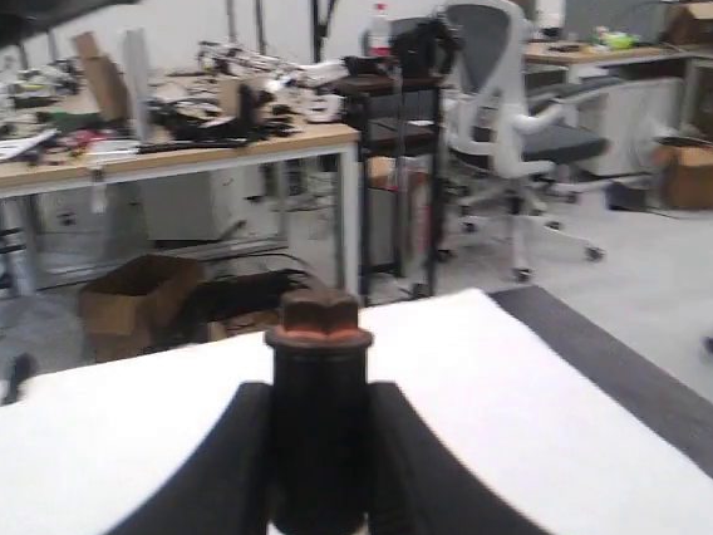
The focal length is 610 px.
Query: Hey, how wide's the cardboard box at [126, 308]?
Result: 0.43 m.
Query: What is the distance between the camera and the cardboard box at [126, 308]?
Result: 1.96 m.
